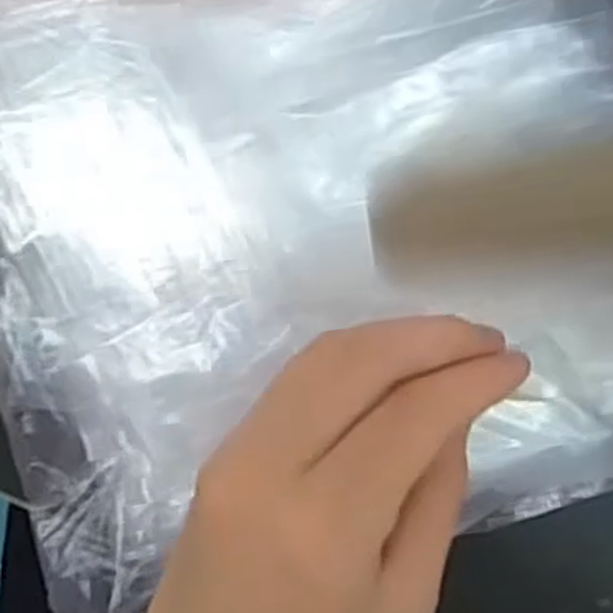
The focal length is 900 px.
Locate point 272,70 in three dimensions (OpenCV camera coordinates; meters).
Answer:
(-0.011, -0.074, 0.277)

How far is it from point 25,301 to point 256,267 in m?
0.07

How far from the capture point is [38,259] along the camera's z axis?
285 millimetres

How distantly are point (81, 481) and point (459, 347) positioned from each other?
0.432ft

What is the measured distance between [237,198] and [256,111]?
0.092ft

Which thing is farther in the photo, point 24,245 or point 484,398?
point 24,245

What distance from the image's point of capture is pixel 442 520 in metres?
0.23

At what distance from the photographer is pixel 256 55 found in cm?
27.7

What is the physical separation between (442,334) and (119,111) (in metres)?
0.13

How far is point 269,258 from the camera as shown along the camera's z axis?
28.4 cm

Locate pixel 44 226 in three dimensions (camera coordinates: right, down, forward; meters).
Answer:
(-0.082, -0.025, 0.285)

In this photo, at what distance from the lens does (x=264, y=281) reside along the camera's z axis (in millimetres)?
285

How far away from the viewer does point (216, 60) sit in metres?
0.28

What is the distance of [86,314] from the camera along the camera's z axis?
0.943 feet

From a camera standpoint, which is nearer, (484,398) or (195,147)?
(484,398)

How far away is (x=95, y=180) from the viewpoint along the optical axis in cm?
28.6

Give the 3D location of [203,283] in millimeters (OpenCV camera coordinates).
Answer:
(-32, -8, 288)

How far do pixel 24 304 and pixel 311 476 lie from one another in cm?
13.1

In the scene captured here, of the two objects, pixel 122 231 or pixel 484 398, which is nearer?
pixel 484 398

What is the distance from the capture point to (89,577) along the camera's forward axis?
0.921 feet

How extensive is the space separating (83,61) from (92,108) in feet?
0.05
